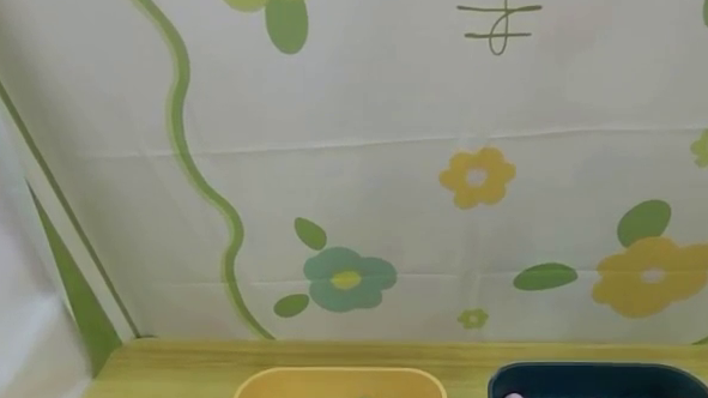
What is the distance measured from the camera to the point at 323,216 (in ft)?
2.151

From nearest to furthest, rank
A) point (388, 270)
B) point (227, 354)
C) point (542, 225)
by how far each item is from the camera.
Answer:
1. point (542, 225)
2. point (388, 270)
3. point (227, 354)

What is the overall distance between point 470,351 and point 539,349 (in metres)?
0.095

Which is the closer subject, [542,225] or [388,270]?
[542,225]

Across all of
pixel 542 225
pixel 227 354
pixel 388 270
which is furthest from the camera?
pixel 227 354

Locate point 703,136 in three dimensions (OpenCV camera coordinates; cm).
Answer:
(35.1, -6.9, 55.4)

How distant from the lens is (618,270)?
0.654 m

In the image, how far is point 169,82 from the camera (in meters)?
0.581

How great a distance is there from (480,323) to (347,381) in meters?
0.199

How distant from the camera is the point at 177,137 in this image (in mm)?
615

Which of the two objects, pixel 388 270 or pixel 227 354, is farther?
pixel 227 354

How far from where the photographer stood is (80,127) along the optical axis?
63.3cm

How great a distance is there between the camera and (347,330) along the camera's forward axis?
0.772m

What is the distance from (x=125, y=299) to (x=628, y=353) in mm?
703

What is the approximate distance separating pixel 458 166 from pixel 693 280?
1.127 ft

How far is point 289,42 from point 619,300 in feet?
1.708

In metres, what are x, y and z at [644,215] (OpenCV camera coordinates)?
(0.325, 0.021, 0.609)

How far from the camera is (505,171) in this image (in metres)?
0.594

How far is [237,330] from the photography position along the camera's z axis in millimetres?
796

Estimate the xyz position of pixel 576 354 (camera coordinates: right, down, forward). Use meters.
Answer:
(0.301, 0.232, 0.715)

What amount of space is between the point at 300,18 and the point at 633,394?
0.602 m

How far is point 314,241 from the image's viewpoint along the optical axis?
0.681m
